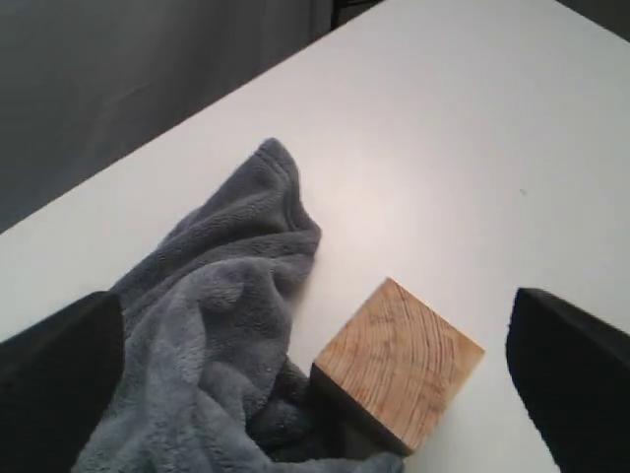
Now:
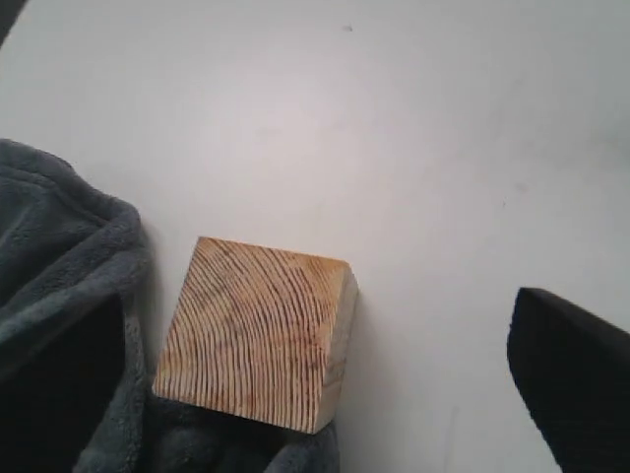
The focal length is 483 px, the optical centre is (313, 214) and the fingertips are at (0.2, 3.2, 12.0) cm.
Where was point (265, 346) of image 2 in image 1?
[405, 376]
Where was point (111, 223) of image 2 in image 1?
[307, 231]
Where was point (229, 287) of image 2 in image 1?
[396, 322]
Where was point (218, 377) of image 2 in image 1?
[364, 378]
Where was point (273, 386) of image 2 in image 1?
[400, 406]
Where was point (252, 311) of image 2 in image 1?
[405, 348]
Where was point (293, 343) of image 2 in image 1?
[426, 385]
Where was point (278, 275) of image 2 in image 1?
[433, 334]
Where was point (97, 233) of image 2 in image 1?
[295, 233]
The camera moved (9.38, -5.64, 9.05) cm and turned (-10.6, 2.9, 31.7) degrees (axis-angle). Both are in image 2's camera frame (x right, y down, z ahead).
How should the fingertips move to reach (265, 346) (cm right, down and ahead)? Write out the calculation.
In image 1: (405, 376)
Lens distortion: small
With the camera's turn undone = (405, 376) rotated by (10.6, -2.9, -31.7) degrees = (423, 223)
Disparity in x = 423 - 265 = 158 px
Pixels from centre = 423 - 313 = 110 px
Depth = (focal length * move right - pixels from centre * move ahead) / disparity = (483 * 9.38 - 110 * 9.05) / 158 = (4530.54 - 995.5) / 158 = 3535.04 / 158 = 22.4 cm
Right of the camera = (x - centre x) * depth / focal length = (265 - 313) * 22.4 / 483 = -2.2 cm
Down from the camera = (y - centre y) * depth / focal length = (346 - 214) * 22.4 / 483 = 6.1 cm
Offset = (right, down, depth) - fingertips = (-2.2, 6.1, 22.4) - (0.2, 3.2, 12.0) = (-2.4, 2.9, 10.4) cm
Would the fingertips close on that exact spot? no
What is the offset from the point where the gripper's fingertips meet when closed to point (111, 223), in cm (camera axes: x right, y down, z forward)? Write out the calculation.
In image 1: (307, 231)
Lens distortion: small
With the camera's turn undone = (307, 231) rotated by (10.6, -2.9, -31.7) degrees = (269, 153)
Disparity in x = 269 - 111 = 158 px
Pixels from centre = 269 - 313 = -44 px
Depth = (focal length * move right - pixels from centre * move ahead) / disparity = (483 * 9.38 - (-44) * 9.05) / 158 = (4530.54 - (-398.2)) / 158 = 4928.74 / 158 = 31.2 cm
Right of the camera ~ -12.9 cm
Down from the camera ~ 0.5 cm
Offset = (right, down, depth) - fingertips = (-12.9, 0.5, 31.2) - (0.2, 3.2, 12.0) = (-13.1, -2.7, 19.2) cm
Would the fingertips close on that exact spot? no
